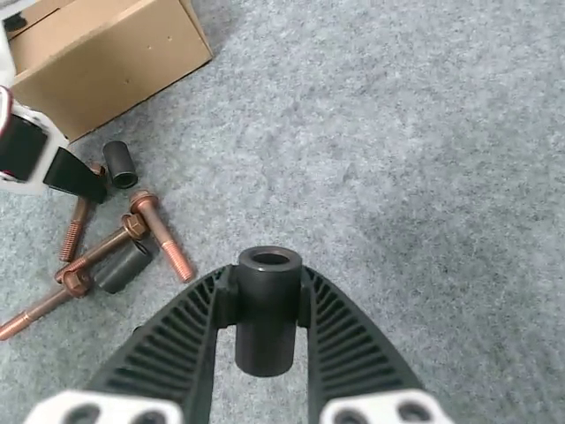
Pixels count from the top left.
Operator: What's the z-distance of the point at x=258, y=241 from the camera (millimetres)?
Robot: 256
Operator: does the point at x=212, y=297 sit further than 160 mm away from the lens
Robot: Nope
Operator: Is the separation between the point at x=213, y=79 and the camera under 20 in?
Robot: Yep
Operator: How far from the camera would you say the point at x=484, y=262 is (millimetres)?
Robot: 218
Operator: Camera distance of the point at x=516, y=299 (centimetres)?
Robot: 21
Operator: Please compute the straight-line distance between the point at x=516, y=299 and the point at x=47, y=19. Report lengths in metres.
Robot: 0.49
